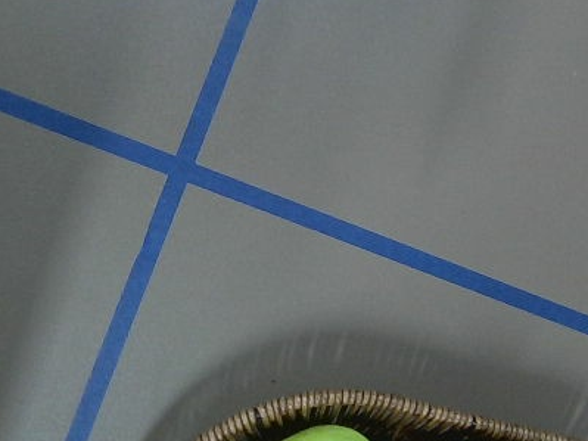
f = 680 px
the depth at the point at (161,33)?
Around 13.0 in.
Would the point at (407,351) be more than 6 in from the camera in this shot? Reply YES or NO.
YES.
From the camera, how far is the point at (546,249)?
Around 14.8 in.
